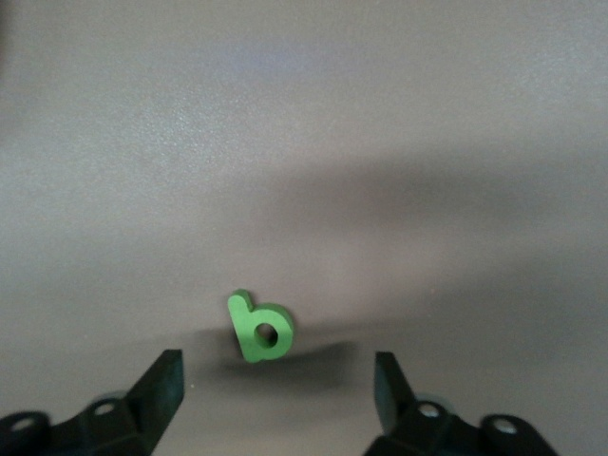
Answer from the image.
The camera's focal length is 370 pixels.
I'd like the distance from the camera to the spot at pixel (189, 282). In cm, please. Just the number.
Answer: 16.7
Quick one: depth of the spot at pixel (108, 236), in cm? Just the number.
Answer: 16.6
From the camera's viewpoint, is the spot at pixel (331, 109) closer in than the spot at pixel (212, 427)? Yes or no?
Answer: yes
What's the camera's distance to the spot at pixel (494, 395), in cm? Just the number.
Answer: 16.7
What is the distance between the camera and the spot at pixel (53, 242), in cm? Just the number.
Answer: 16.8
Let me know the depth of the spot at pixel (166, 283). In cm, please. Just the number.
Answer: 16.8
